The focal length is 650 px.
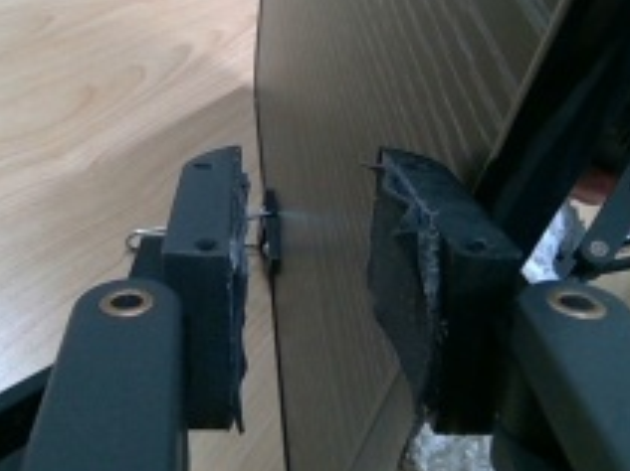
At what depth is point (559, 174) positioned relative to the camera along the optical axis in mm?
85

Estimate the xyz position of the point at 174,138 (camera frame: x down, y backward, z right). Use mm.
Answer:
(-56, -365, -81)

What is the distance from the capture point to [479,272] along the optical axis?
79 mm

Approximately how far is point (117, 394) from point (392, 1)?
0.112 meters

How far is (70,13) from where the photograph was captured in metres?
0.393

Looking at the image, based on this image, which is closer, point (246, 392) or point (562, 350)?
point (562, 350)

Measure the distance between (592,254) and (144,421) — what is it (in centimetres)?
18.3

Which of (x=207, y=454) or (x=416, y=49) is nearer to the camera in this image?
(x=416, y=49)

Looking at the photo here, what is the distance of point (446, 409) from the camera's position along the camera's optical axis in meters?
0.088

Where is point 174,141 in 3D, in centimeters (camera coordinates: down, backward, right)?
(-5.4, -36.3, -8.1)

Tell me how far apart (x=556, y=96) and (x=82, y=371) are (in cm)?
6.1

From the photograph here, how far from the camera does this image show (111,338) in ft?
0.216

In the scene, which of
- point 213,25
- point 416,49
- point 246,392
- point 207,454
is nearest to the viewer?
point 416,49

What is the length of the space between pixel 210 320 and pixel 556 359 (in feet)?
0.128

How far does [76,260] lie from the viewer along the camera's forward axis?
28.7cm

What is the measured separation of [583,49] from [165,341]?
0.055 meters

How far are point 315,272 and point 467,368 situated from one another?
142 mm

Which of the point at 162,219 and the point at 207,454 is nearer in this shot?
the point at 207,454

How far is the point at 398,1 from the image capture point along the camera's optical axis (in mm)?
138

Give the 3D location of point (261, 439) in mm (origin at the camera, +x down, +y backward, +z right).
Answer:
(85, -277, -23)

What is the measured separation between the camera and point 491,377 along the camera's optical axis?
0.085 metres

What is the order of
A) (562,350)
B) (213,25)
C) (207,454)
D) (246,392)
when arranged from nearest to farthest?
(562,350) < (207,454) < (246,392) < (213,25)

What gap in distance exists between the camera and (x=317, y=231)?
0.220 metres
